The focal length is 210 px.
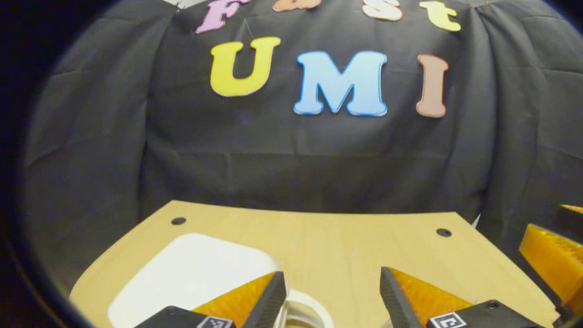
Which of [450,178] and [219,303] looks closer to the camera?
[219,303]

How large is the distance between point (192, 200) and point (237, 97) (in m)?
0.718

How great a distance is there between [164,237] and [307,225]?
0.505 metres

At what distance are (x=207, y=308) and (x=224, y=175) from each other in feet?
3.417

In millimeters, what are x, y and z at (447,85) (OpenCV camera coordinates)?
(713, -454, 710)

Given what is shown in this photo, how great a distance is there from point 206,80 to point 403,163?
1155 mm

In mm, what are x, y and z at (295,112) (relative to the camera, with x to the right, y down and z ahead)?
(12, -280, 956)

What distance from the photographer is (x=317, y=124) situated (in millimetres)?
945

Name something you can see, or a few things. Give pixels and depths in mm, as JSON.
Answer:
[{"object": "wooden table", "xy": [345, 245], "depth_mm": 537}]

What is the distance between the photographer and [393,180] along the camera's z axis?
2.896ft

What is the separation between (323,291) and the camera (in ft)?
1.185

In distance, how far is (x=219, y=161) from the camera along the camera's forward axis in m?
1.069

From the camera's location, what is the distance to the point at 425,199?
32.09 inches

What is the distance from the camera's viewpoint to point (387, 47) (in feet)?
2.641

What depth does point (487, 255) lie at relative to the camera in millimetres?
344

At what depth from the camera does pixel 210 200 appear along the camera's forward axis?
111.3 centimetres

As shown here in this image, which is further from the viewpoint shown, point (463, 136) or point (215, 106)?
point (215, 106)

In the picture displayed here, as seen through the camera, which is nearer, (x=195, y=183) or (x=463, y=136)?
(x=463, y=136)
